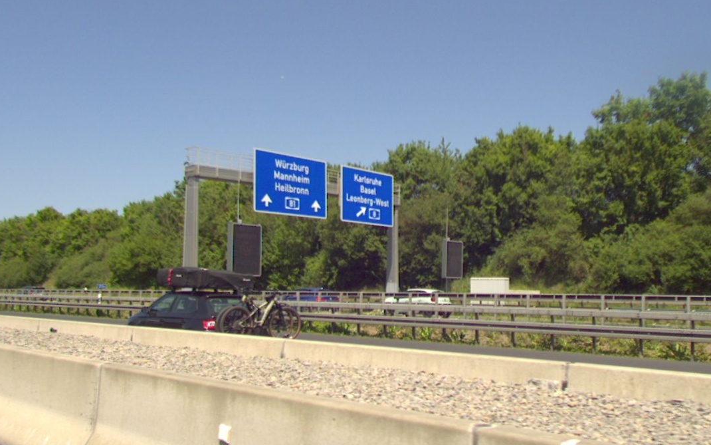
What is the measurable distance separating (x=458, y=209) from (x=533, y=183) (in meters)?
6.44

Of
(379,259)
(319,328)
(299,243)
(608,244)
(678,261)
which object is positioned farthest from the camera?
(299,243)

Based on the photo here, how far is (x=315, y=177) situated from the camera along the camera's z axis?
40953 mm

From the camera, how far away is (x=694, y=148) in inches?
1766

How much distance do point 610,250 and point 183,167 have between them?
81.1ft

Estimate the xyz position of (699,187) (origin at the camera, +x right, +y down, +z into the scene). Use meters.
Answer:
(21.07, -2.05, 39.95)

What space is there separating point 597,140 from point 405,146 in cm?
1763

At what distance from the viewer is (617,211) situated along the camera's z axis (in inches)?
1600

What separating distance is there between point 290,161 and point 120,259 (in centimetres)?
4778

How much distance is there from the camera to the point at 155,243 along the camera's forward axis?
74424mm

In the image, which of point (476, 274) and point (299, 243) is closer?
point (476, 274)

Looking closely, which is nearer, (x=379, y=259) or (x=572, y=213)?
(x=572, y=213)

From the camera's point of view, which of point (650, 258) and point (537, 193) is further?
point (537, 193)

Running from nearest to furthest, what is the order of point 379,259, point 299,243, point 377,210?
point 377,210 < point 379,259 < point 299,243

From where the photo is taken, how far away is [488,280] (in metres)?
41.7

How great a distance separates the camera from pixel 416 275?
49.2 meters

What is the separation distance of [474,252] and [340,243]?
1081 cm

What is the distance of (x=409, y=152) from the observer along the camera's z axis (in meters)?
55.7

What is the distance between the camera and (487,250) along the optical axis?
5068cm

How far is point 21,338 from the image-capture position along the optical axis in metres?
10.7

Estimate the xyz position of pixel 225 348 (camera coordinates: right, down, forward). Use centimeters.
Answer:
(-162, 154, 830)

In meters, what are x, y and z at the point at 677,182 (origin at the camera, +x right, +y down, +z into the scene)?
(19.21, -2.32, 38.93)

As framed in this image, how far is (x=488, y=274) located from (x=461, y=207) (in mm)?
5160
